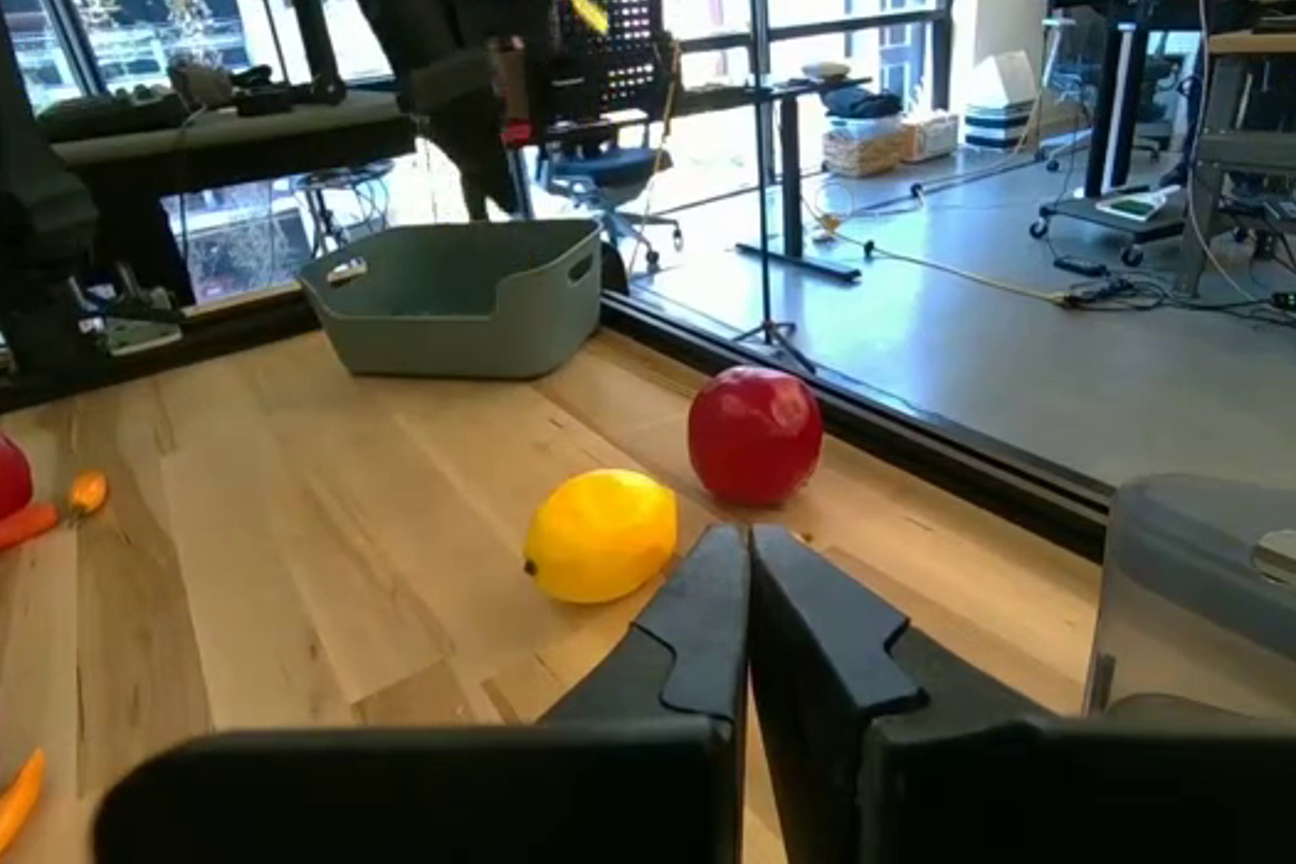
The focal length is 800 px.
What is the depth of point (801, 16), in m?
4.439
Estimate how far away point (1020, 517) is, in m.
0.358
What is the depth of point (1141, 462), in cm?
198.6
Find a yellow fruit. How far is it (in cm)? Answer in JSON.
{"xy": [603, 529], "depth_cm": 31.8}
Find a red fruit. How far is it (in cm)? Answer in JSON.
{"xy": [756, 430], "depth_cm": 36.8}
